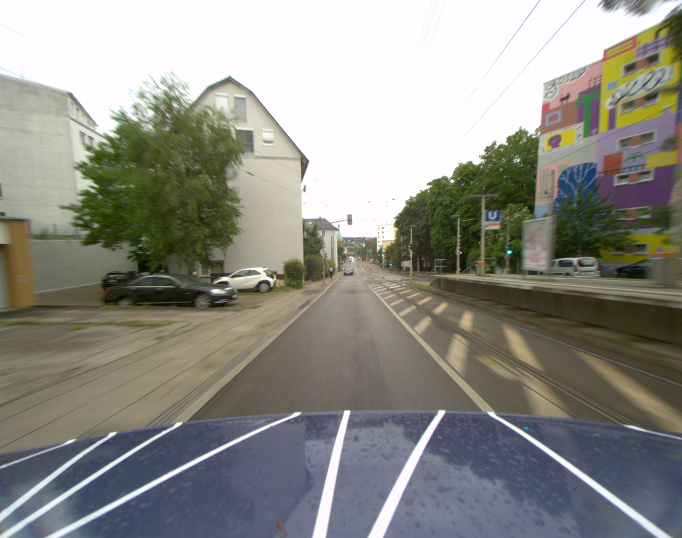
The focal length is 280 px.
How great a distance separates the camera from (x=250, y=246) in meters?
24.3

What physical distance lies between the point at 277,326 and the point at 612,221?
27328 millimetres

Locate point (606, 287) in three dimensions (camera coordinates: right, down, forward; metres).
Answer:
(4.73, 0.33, 4.87)

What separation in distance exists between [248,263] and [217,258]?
98.7 inches

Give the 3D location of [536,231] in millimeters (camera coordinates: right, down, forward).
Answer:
(7029, -1337, 9939)

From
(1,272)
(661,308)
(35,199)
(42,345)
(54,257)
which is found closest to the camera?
(661,308)

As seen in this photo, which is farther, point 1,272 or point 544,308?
point 1,272

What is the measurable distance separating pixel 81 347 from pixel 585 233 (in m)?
29.1

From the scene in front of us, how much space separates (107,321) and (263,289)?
865cm

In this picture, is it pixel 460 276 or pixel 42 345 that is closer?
pixel 42 345

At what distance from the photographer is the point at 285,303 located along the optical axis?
12843 millimetres

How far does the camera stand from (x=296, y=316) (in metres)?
9.69

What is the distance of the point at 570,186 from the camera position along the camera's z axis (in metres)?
24.6

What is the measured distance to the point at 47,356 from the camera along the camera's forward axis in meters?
5.43

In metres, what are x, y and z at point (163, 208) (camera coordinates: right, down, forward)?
(-9.97, -3.42, 16.03)

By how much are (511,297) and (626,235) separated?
59.2 feet

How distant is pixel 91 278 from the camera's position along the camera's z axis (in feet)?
87.0

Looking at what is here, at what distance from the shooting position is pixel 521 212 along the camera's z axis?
26370 millimetres

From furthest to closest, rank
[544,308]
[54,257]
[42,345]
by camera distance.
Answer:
[54,257] → [544,308] → [42,345]

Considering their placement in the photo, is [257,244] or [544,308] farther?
[257,244]

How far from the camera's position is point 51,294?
2125cm

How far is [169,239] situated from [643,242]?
3614 cm

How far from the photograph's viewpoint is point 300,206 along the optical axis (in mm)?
24916
